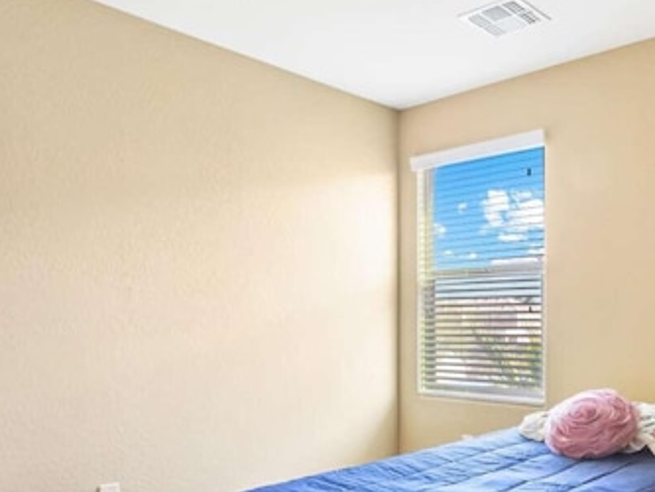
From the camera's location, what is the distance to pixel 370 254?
4.01m

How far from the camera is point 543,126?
137 inches

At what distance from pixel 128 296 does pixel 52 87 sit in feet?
2.86

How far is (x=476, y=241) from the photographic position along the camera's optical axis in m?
3.81

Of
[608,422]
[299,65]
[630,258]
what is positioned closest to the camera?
[608,422]

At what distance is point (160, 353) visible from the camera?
3075 mm

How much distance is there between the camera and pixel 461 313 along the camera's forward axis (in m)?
3.86

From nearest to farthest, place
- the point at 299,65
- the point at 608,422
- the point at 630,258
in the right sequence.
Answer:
1. the point at 608,422
2. the point at 630,258
3. the point at 299,65

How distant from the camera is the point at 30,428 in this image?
2.70 metres

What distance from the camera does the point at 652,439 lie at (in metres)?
2.40

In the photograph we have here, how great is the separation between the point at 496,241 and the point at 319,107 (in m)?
1.24

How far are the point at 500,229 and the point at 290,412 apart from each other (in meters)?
1.54

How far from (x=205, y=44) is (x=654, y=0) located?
2020 mm

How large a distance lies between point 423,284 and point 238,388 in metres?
1.36

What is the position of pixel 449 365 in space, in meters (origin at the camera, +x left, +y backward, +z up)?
(-0.74, -3.89, -0.72)

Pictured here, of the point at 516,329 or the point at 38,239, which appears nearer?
the point at 38,239

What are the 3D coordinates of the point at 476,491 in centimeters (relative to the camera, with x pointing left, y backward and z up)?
(-47, -199, -78)

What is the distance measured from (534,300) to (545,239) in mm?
338

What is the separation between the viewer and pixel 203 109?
10.9ft

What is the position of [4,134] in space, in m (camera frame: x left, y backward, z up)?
(1.18, -2.75, 0.40)

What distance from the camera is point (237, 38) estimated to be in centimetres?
332

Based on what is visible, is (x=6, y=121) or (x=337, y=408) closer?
(x=6, y=121)

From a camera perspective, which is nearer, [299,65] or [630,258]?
[630,258]
